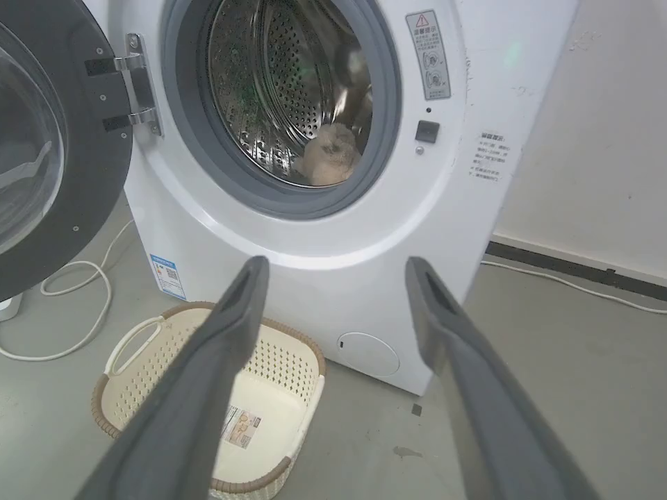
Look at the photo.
Q1. What's the distance from my viewpoint to the spot at (306, 233), in cm? A rough figure will do. Digits only.
A1. 53

Q2. I'm trying to tell which is farther from the camera, the spot at (365, 421) or the spot at (43, 270).
A2. spot at (365, 421)

Q3. depth of the spot at (638, 66)
Answer in cm. A rough figure will do. Digits only.
A3. 65

Q4. What's the camera depth reading for the spot at (640, 435), in cm? A rough figure will do. Digits only.
A4. 57

Q5. Tell me the distance between the spot at (306, 233) and the spot at (640, 435). Answer in cm. A rough figure will do. Digits only.
A5. 70

Q6. Compare the depth of the spot at (556, 326) and the spot at (587, 378); which is closer to the camera?
A6. spot at (587, 378)

